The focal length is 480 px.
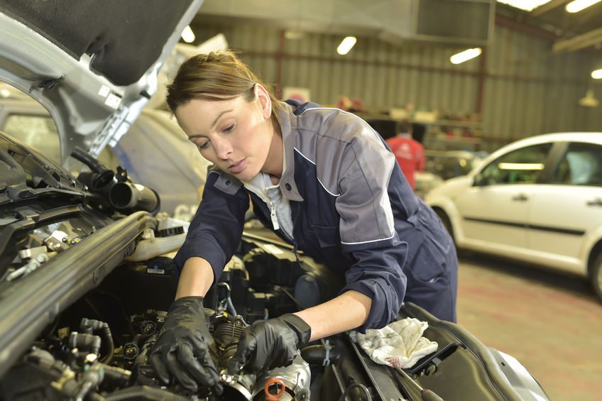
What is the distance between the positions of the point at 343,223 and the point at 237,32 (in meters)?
11.4

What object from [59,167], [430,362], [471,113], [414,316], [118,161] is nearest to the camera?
[430,362]

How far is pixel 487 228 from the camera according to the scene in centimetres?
497

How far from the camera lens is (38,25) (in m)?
1.34

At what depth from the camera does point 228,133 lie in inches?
49.1

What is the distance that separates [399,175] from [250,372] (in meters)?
0.75

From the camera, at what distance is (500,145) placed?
1247 cm

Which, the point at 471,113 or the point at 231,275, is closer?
the point at 231,275

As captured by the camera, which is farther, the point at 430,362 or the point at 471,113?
the point at 471,113

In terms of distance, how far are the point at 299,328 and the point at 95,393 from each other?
45 centimetres

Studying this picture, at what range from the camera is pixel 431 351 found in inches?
47.1

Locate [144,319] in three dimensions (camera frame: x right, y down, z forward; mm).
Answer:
(-421, 321, 1304)

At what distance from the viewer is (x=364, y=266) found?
125cm

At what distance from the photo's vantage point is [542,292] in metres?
4.37

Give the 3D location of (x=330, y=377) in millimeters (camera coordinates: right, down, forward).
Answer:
(75, 454, 1238)

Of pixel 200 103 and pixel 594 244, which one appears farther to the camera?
pixel 594 244

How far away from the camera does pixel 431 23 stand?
9.30m

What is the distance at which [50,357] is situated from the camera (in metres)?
0.76

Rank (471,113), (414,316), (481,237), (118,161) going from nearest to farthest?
(414,316)
(118,161)
(481,237)
(471,113)

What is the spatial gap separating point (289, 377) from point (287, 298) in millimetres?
619

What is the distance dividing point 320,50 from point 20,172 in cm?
1124

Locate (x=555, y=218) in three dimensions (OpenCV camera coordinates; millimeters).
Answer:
(2178, 152, 4145)

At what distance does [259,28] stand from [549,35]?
7.37m
